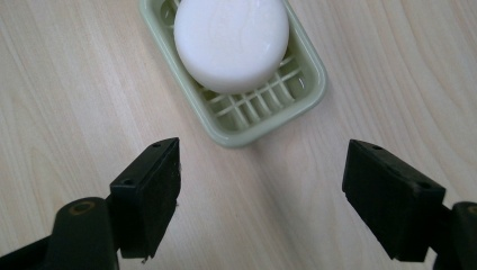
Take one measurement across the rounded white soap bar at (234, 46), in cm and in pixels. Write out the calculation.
True size ≈ 5.9 cm
Opposite edges: (177, 46), (286, 46)
Size in the image = 286 - 177 = 109 px
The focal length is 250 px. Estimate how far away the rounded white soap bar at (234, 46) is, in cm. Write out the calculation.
Depth = focal length · true size / size in the image = 250 · 5.9 / 109 = 13.5 cm
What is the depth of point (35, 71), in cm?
18.6
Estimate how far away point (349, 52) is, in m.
0.185
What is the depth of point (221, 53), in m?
0.130
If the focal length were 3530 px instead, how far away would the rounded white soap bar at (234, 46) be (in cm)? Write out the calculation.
Depth = focal length · true size / size in the image = 3530 · 5.9 / 109 = 191.1 cm
